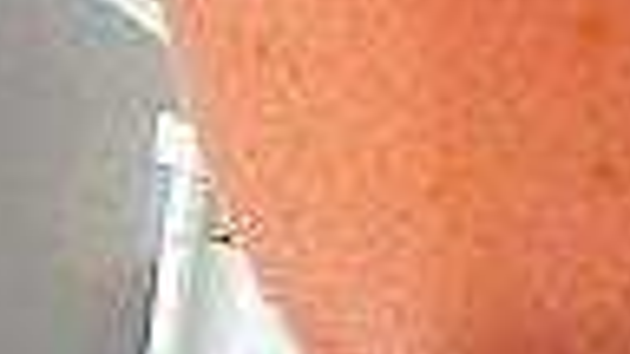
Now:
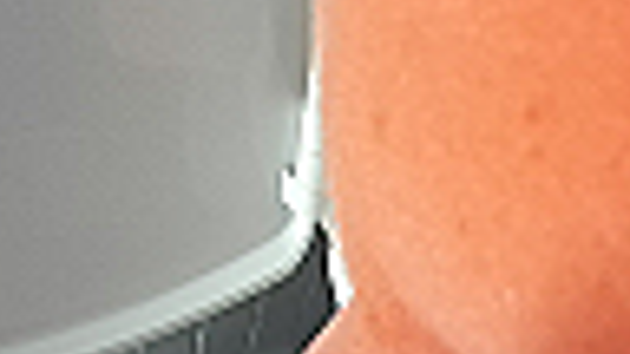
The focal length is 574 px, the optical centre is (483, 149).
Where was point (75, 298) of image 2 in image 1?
out of view
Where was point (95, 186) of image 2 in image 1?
out of view
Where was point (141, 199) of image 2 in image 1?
out of view
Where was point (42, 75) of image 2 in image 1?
out of view
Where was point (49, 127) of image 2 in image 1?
out of view
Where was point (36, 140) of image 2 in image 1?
out of view
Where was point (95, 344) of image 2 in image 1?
out of view
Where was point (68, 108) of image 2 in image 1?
out of view
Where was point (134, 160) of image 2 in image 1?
out of view
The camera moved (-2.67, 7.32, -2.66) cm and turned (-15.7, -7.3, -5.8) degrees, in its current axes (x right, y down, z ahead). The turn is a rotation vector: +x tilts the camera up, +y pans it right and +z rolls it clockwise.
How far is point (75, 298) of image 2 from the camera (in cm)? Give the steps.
In image 1: out of view, so can't triangulate
Depth by eye ≈ 27.6 cm
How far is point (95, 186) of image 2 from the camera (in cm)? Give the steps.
In image 1: out of view, so can't triangulate
Depth by eye ≈ 26.2 cm
